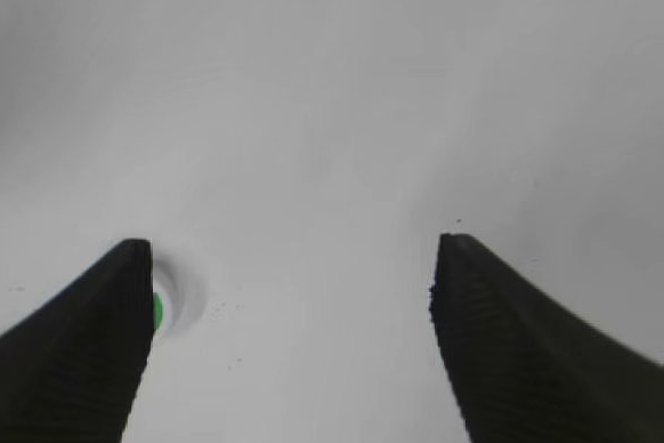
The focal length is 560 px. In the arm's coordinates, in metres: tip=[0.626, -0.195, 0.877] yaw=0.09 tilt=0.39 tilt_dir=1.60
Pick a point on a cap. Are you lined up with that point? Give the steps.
Cap: at (169, 301)
Where the gripper would land: (285, 218)
Gap right in the picture: about -0.044 m
Gap up in the picture: about -0.031 m
Picture right, in the arm's axes = (cos(yaw), sin(yaw)) = (cos(0.09), sin(0.09)) = (0.996, 0.090)
Picture up, in the arm's axes = (-sin(yaw), cos(yaw)) = (-0.090, 0.996)
Move = gap right * picture right + gap up * picture up = -0.044 * (0.996, 0.090) + (-0.031) * (-0.090, 0.996) = (-0.041, -0.035) m
Goal = tip + move = (0.626, -0.195) + (-0.041, -0.035) = (0.585, -0.230) m
Length of the move = sqrt((-0.041)^2 + (-0.035)^2) = 0.054 m
Lined up (within 0.02 m)? 0.054 >= 0.02, so no
